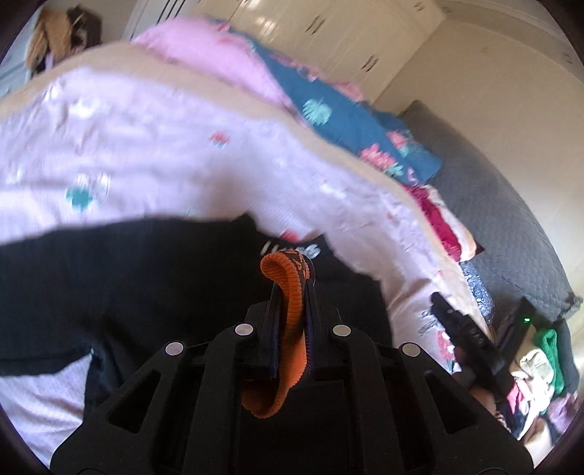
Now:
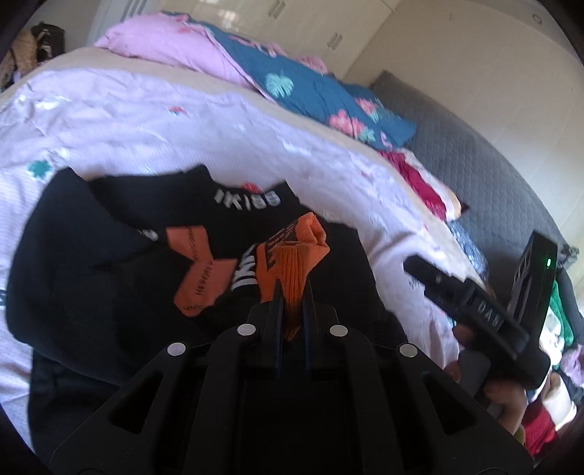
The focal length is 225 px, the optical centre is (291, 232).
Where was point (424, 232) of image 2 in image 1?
[439, 278]
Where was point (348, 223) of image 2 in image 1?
[374, 273]
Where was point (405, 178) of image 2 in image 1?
[427, 217]
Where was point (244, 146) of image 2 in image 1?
[284, 187]
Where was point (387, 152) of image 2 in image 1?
[412, 187]
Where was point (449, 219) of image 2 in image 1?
[463, 260]
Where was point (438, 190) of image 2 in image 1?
[455, 230]
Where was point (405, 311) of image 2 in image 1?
hidden
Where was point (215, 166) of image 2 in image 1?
[257, 211]
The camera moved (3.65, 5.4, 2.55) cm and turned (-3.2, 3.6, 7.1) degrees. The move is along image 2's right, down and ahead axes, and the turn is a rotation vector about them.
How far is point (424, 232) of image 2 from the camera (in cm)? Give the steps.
Same point in image 1: (439, 278)
Lens distortion: too large to triangulate
Depth by eye ≈ 57.5 cm
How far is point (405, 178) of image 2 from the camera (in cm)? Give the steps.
Same point in image 1: (427, 217)
Lens distortion: too large to triangulate
Depth by eye ≈ 108.3 cm
